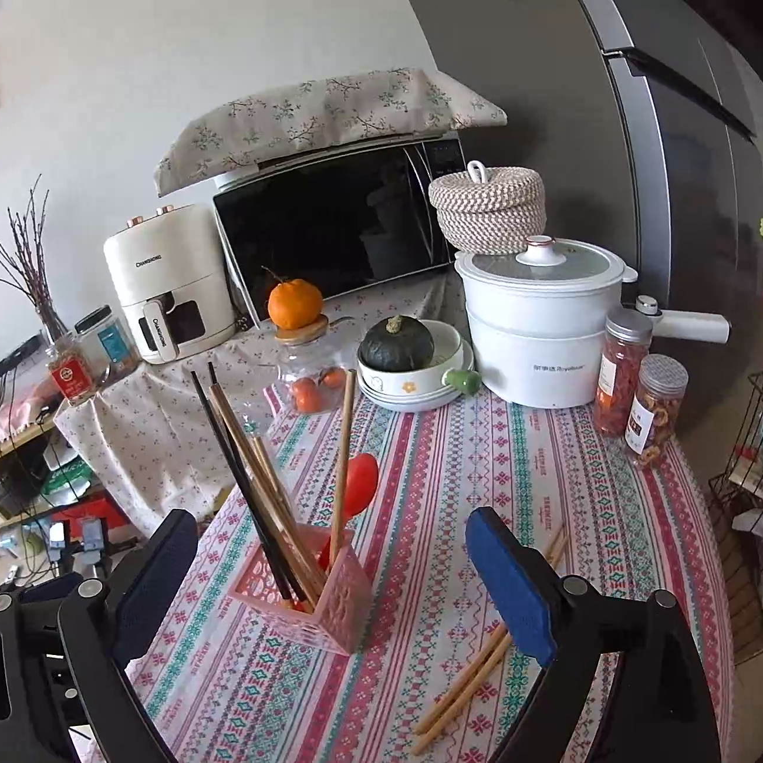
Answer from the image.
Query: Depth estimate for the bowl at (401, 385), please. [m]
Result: I'd estimate 0.455 meters.
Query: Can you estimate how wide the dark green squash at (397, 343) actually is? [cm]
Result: About 10.4 centimeters across.
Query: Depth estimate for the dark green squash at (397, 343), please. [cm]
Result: 46.4 centimeters from the camera.
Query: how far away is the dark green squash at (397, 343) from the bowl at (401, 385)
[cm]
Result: Best guess: 5.7 centimeters.
